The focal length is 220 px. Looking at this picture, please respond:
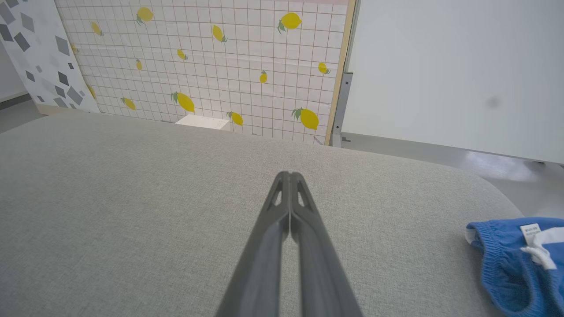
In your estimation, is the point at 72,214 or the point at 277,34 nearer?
the point at 72,214

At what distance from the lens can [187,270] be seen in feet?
0.726

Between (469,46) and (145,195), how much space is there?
1.154m

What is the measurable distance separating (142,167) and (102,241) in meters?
0.135

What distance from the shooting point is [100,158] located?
1.201ft

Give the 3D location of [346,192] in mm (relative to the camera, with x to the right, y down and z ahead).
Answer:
(97, 52, 328)

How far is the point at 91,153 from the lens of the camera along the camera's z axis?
0.377m

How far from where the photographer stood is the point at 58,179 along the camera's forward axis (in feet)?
1.044

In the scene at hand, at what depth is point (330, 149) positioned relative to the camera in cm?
44.3

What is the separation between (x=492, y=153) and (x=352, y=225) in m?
1.184

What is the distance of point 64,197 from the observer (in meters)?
0.289

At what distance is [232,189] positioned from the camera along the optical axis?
0.317 meters

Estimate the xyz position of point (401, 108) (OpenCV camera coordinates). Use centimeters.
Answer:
(54.9, -22.9, 99.5)

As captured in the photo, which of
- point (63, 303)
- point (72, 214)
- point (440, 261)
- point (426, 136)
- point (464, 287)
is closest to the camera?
point (63, 303)

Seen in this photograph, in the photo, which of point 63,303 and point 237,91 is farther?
point 237,91

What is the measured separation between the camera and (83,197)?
0.956 feet

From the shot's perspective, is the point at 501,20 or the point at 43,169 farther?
the point at 501,20

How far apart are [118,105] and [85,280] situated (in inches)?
48.72

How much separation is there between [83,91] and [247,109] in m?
0.977

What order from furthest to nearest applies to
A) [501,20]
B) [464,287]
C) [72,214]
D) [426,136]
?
[426,136] → [501,20] → [72,214] → [464,287]

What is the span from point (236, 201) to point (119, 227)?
142mm

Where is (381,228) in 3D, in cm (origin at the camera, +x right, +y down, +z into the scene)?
(12.5, 8.9, 27.4)

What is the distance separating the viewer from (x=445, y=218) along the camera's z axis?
0.297 m
